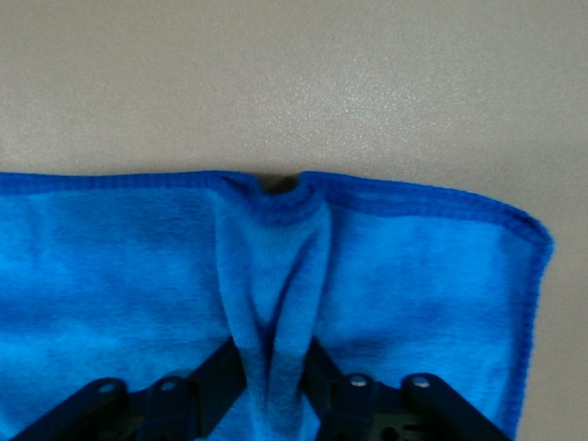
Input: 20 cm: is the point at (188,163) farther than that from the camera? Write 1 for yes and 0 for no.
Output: 0
